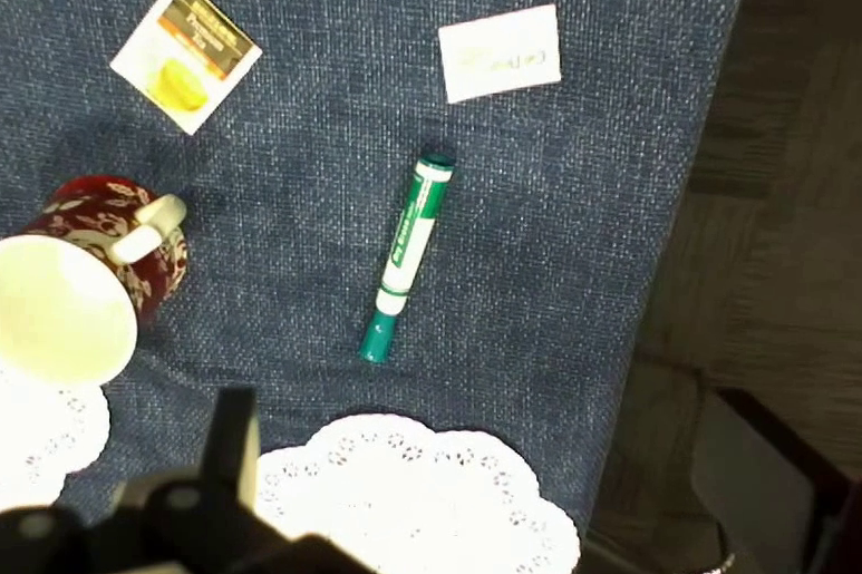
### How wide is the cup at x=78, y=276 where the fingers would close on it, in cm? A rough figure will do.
Looks like 8 cm.

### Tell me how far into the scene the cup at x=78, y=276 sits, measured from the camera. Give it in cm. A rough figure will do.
The depth is 42 cm.

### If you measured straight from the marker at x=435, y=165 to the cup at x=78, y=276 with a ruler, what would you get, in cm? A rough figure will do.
Somewhere around 20 cm.

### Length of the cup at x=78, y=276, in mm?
It's 123 mm long.

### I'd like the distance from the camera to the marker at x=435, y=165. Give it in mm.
Roughly 438 mm from the viewpoint.

